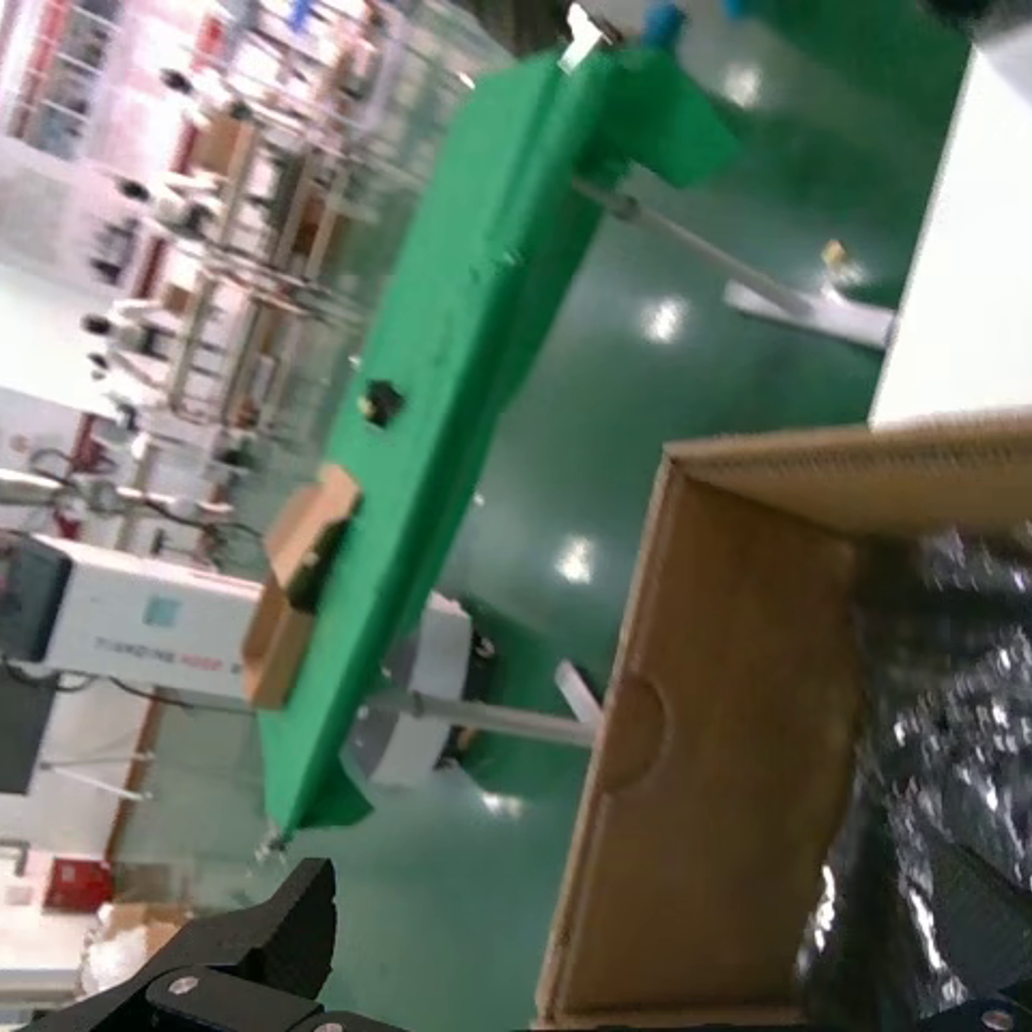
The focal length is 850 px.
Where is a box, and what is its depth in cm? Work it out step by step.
Pixel: (302, 538)
Endpoints: (249, 700), (331, 464)
Size in pixels = √((331 − 249)² + (700 − 464)²) = 250 px
True size ≈ 42.6 cm
Distance from the camera = focal length × true size / size in pixels = 850 × 42.6 / 250 = 144.8 cm
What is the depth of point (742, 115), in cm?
197.3
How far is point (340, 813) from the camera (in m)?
1.29
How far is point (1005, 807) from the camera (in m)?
0.29
